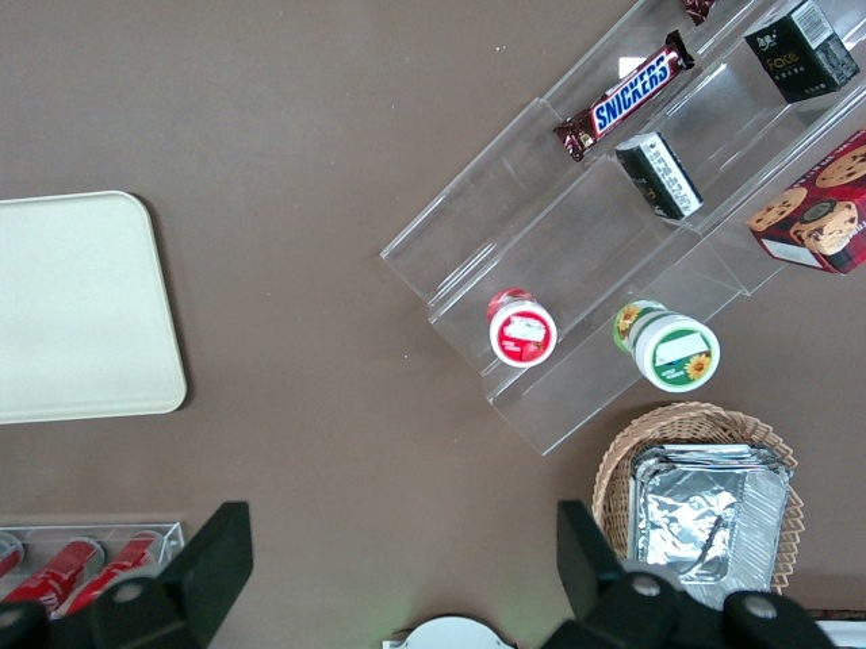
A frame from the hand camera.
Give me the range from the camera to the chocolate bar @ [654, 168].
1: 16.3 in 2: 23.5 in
1
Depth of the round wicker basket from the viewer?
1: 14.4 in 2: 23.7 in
2
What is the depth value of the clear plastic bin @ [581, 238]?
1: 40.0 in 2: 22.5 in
2
